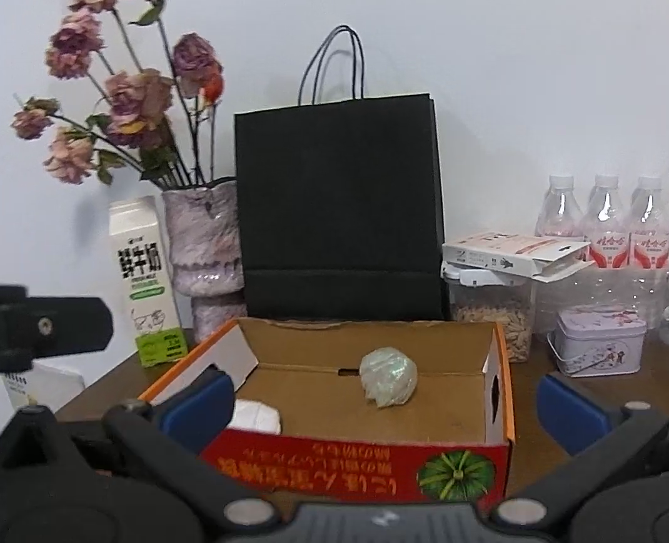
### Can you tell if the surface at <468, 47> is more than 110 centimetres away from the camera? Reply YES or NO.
NO

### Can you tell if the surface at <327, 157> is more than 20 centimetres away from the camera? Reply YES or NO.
YES

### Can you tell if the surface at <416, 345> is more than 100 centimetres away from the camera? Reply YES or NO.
NO

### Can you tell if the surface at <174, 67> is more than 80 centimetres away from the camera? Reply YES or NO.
NO

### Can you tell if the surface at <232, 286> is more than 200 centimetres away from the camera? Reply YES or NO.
NO

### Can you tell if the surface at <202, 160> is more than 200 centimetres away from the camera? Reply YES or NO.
NO

